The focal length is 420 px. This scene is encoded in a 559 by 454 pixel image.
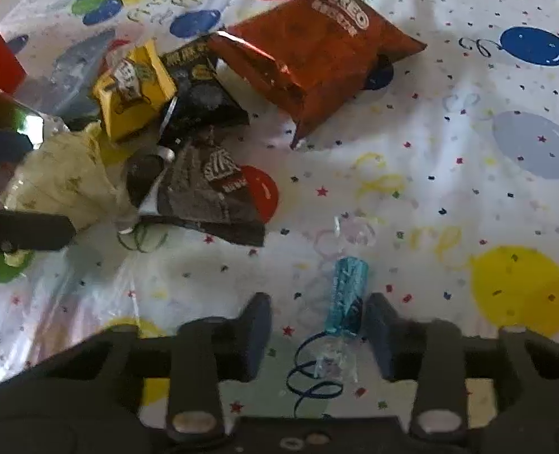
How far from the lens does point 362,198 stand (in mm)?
188

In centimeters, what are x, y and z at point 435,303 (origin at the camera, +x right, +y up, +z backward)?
(6.3, -3.2, -15.9)

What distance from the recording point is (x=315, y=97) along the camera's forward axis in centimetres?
19.4

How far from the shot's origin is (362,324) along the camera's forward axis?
0.520 ft

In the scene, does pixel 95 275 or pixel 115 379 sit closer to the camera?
pixel 115 379

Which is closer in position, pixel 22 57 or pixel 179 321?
pixel 179 321

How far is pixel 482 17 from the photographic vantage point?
9.29 inches

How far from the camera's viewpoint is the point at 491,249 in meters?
0.164

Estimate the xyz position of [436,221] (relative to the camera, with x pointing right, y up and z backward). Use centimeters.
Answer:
(6.9, 0.2, -17.6)

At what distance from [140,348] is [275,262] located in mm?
102

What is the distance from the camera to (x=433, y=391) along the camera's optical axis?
6.5cm

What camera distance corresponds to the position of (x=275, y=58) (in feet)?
0.635

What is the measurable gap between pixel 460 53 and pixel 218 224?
6.94 inches

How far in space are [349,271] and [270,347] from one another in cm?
4.4

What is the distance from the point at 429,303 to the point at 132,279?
134 mm

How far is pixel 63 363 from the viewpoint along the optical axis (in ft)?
0.249

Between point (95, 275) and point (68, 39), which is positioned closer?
point (95, 275)

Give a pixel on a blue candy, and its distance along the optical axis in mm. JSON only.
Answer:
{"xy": [347, 294], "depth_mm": 160}
